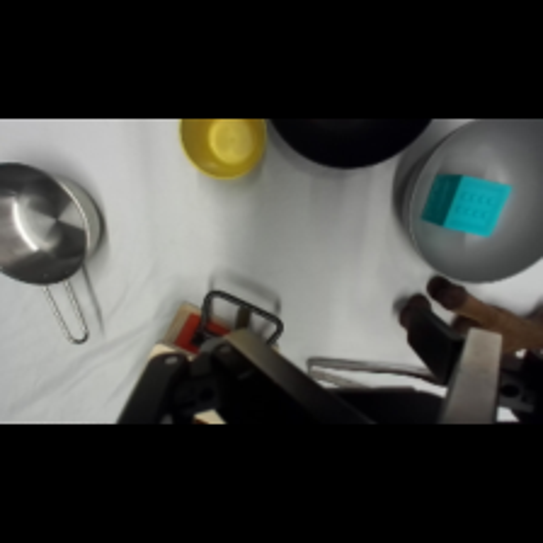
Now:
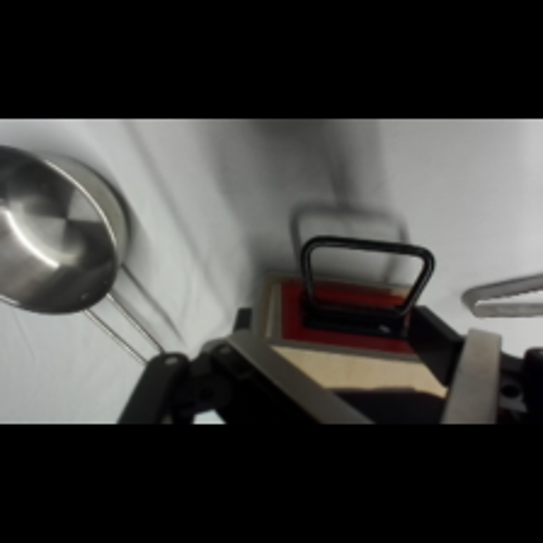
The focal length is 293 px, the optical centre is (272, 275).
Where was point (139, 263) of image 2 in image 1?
[95, 266]
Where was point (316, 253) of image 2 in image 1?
[216, 301]
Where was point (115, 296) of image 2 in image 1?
[69, 284]
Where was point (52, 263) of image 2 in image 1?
[33, 246]
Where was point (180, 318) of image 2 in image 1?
[108, 315]
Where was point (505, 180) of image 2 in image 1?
[339, 295]
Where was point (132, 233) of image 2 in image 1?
[100, 245]
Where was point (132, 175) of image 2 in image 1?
[116, 211]
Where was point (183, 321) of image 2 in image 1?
[110, 317]
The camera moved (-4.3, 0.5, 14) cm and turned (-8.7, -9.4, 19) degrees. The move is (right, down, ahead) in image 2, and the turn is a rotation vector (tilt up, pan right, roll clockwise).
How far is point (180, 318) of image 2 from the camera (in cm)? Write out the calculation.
Same point in image 1: (108, 315)
Lens distortion: small
Corrected for the turn = (108, 315) rotated by (8.7, 9.4, -19) degrees = (181, 309)
Disparity in y = 309 − 318 = -9 px, too small to triangulate
Depth by eye ≈ 31.2 cm
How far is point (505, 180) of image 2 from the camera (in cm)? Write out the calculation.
Same point in image 1: (339, 295)
Lens distortion: small
Corrected for the turn = (339, 295) rotated by (8.7, 9.4, -19) degrees = (387, 218)
Disparity in x = 387 − 505 = -118 px
Pixels from centre = 387 − 272 = 115 px
Depth = (focal length × move right − pixels from centre × move ahead) ÷ disparity = (293 × (-4.3) − 115 × 14) ÷ (-118) = (-1259.9 − 1610) ÷ (-118) = -2869.9 ÷ (-118) = 24.3 cm
